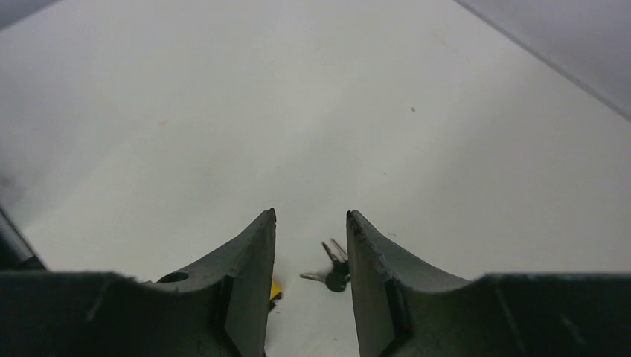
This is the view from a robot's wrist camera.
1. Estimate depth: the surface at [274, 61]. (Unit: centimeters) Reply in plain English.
The depth at the surface at [274, 61] is 48 centimeters.
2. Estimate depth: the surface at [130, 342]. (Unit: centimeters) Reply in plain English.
The depth at the surface at [130, 342] is 4 centimeters.
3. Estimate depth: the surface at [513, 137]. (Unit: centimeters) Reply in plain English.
The depth at the surface at [513, 137] is 46 centimeters.
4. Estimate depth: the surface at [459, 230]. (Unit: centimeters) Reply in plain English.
The depth at the surface at [459, 230] is 40 centimeters.
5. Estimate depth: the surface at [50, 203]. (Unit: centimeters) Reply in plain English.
The depth at the surface at [50, 203] is 38 centimeters.
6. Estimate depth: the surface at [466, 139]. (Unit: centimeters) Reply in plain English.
The depth at the surface at [466, 139] is 45 centimeters.
